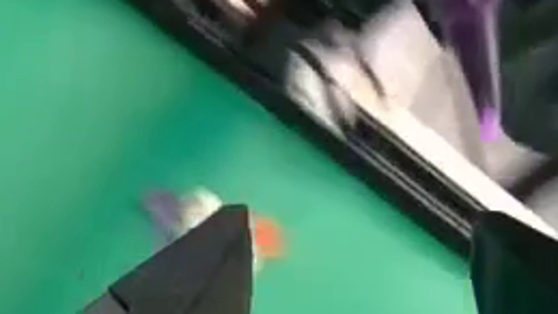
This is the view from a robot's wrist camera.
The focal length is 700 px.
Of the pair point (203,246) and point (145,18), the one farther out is point (145,18).
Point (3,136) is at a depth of 0.339 m.
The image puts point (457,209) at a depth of 0.600 m.
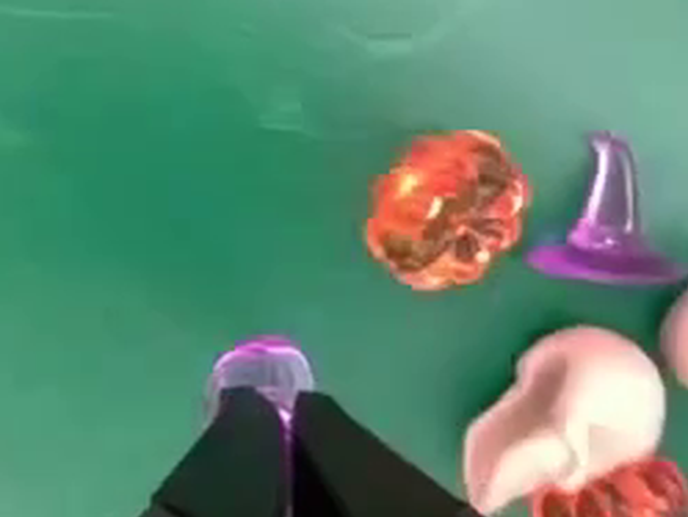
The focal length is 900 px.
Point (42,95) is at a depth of 0.121 m.
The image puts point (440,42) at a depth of 0.127 m.
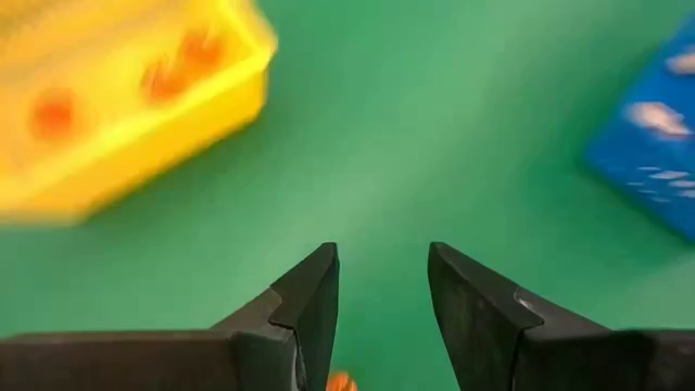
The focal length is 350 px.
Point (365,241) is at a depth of 0.192 m.
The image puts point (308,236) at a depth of 0.191 m.
